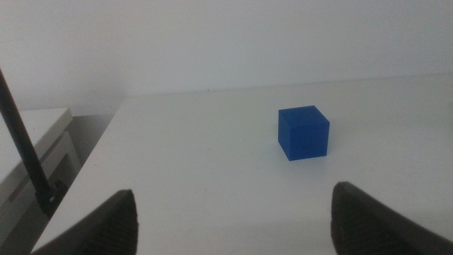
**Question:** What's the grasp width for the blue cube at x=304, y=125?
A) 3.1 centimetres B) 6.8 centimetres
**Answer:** B)

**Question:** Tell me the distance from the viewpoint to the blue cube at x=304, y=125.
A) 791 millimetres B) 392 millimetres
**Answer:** B)

